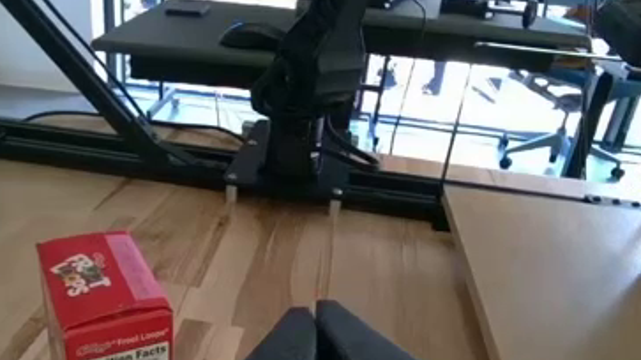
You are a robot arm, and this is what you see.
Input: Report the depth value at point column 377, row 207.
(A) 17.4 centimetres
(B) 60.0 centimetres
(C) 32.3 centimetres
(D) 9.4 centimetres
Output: B
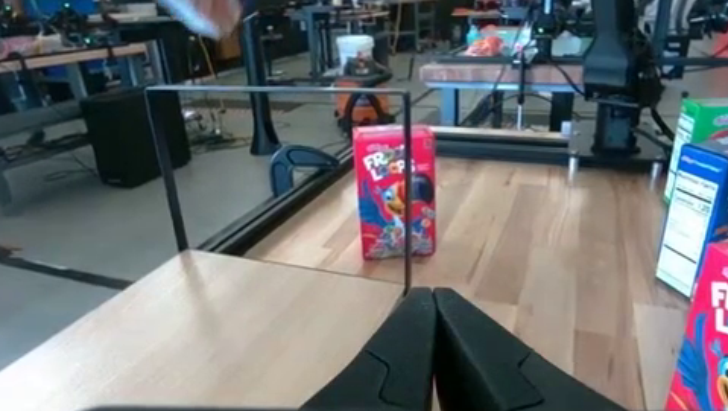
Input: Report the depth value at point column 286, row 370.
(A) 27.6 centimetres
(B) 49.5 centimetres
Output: A
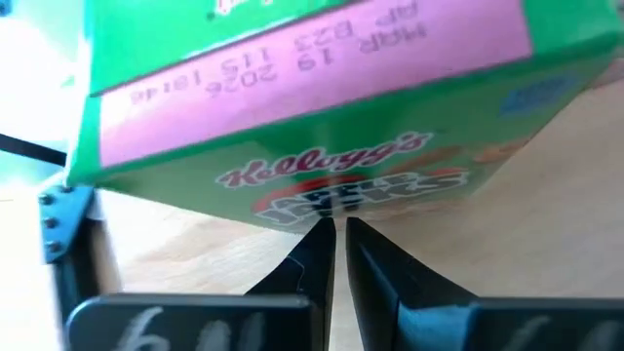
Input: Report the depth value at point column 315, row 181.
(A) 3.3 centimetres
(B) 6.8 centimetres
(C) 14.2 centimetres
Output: B
